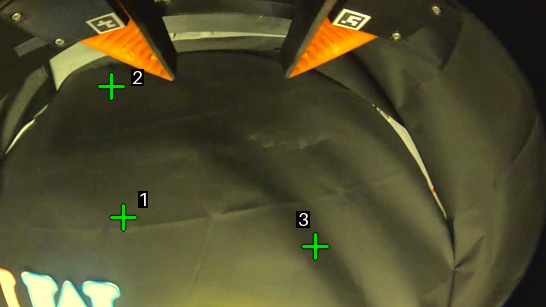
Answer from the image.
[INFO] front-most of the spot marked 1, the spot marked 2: the spot marked 1
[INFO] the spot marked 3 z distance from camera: 462 mm
